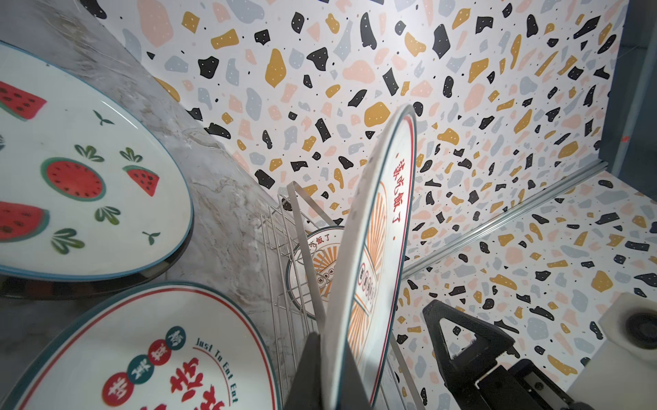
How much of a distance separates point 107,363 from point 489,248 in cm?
106.7

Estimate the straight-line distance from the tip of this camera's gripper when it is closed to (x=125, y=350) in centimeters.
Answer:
16.4

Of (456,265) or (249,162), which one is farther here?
(456,265)

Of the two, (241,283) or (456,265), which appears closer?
(241,283)

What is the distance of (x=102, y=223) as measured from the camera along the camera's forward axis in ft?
0.655

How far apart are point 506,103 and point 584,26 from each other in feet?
0.641

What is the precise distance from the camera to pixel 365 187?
3.31 inches

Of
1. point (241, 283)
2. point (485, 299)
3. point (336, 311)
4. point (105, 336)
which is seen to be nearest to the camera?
point (336, 311)

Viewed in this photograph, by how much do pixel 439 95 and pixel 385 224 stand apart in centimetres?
54.6

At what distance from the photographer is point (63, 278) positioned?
0.150 meters

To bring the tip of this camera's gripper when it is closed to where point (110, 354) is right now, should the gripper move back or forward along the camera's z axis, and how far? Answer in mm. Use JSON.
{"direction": "forward", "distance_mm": 59}

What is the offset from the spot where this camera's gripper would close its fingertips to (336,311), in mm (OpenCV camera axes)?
(5, -23, -22)

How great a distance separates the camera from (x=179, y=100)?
1.548 feet

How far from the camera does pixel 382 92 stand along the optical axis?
0.545 meters

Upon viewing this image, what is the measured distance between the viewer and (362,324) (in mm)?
155

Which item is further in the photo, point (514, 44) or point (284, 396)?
point (514, 44)

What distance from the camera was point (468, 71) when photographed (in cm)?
55.5

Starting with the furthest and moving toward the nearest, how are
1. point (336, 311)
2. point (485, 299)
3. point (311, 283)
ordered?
point (485, 299), point (311, 283), point (336, 311)

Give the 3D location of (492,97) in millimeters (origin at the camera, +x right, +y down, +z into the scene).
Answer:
(446, -294, 608)

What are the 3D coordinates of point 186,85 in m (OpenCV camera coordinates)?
(-0.275, -0.244, 0.459)

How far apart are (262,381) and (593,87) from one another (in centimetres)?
104.9

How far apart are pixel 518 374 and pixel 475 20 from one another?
0.622m

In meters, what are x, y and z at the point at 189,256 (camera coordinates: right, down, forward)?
(-0.168, 0.046, 0.285)

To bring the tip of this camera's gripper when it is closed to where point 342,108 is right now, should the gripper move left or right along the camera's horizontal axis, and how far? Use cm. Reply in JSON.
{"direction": "right", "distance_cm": 4.3}

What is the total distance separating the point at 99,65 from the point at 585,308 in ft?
4.015

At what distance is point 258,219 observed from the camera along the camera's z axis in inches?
18.92

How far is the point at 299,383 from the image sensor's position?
0.221 feet
